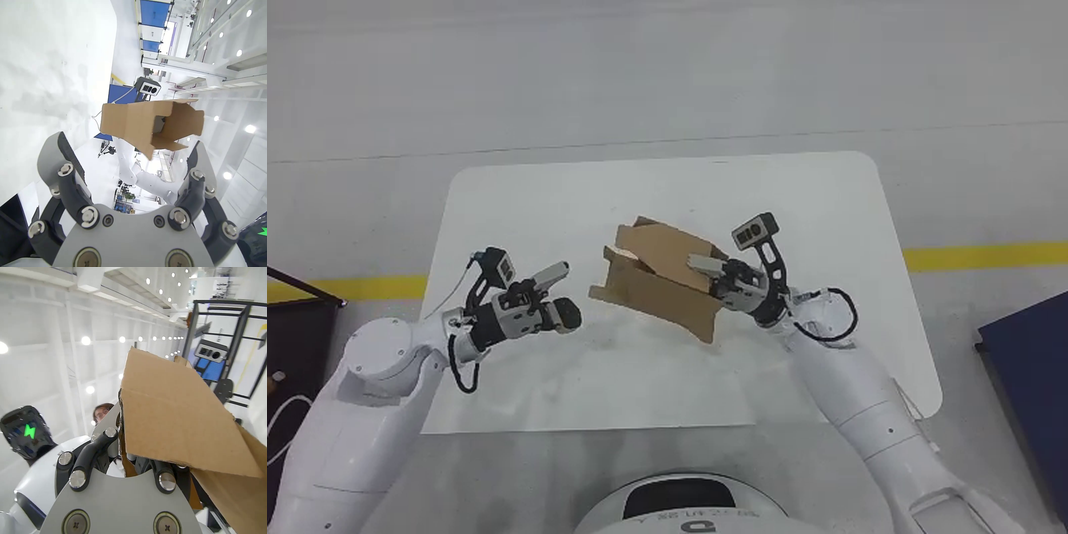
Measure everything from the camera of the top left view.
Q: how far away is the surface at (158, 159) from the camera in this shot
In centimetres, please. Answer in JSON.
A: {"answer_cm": 779}
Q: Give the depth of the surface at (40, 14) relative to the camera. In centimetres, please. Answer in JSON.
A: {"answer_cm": 21}
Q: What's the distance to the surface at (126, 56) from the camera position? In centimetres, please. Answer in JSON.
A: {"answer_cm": 392}
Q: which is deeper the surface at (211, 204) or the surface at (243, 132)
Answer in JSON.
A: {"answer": "surface at (243, 132)"}
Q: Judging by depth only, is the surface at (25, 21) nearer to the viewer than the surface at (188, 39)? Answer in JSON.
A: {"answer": true}
